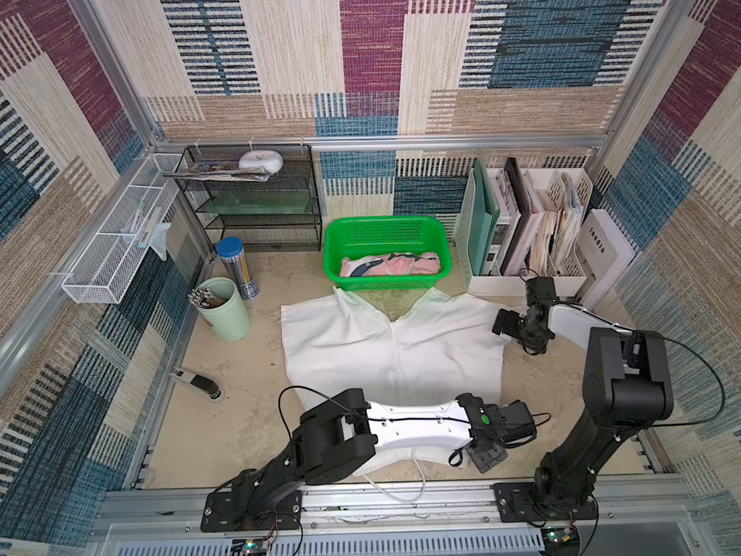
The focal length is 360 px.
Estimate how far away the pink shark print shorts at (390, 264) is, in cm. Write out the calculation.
Edges: (340, 266), (439, 261)
Real size ≈ 29.7 cm
Apparent size = sqrt((439 - 340)^2 + (266 - 261)^2) = 99 px
Depth = focal length * real size / apparent size = 360 * 29.7 / 99 = 108.0 cm
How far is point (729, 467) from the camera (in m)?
0.681
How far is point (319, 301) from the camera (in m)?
1.087
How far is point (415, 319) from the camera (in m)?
1.027
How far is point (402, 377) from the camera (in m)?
0.908
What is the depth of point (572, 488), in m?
0.645
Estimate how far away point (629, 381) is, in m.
0.508
